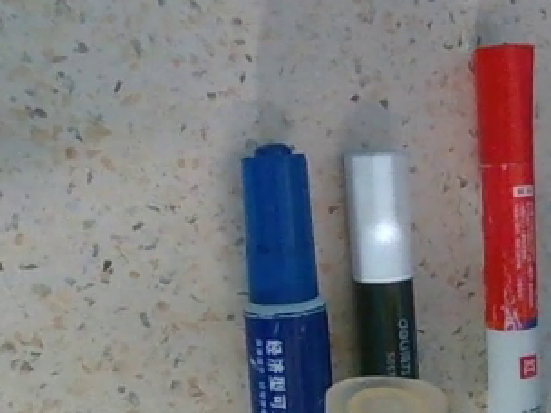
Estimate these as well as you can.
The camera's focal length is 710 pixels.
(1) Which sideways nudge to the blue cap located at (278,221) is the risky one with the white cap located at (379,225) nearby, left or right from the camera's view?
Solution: right
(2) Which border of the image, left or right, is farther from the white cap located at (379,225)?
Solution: left
